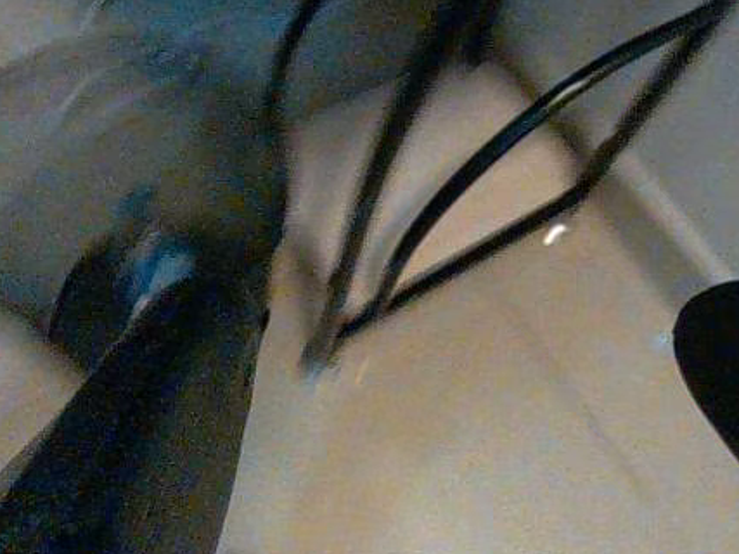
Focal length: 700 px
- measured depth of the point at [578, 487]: 70 centimetres.
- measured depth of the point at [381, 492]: 69 centimetres.
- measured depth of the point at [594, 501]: 70 centimetres.
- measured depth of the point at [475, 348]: 75 centimetres.
